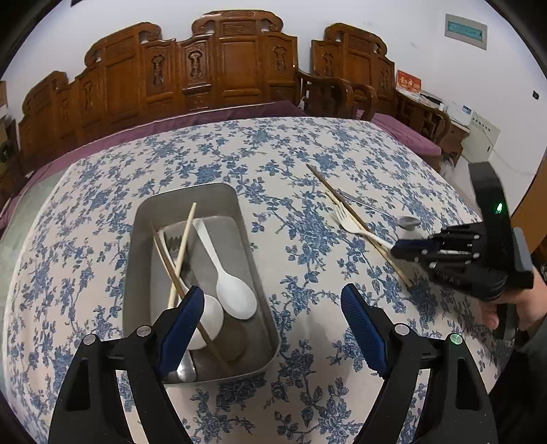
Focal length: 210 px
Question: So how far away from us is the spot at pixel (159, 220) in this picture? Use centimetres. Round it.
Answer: Approximately 25 centimetres

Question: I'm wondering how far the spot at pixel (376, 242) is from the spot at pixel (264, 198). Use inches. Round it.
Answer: Approximately 7 inches

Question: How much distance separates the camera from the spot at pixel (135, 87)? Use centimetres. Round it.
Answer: Approximately 78 centimetres

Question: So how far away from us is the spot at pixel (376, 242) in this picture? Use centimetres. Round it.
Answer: Approximately 26 centimetres

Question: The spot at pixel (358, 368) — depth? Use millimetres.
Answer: Approximately 159 millimetres

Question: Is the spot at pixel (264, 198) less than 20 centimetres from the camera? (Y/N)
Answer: N

